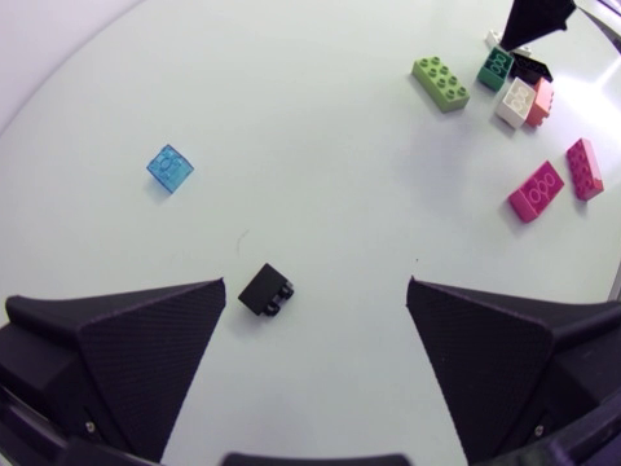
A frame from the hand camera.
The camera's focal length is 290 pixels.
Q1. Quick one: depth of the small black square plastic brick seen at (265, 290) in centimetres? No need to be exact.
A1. 19

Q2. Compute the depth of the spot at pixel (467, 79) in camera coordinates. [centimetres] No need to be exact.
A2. 27

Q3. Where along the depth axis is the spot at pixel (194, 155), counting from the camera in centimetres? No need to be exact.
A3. 26

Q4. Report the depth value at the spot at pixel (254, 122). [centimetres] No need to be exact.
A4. 26

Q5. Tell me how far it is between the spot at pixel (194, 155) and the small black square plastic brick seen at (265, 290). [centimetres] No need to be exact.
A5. 15

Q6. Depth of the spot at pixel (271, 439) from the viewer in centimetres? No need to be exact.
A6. 19

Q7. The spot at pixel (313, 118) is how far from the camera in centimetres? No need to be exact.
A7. 26

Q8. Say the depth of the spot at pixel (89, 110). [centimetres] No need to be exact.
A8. 29

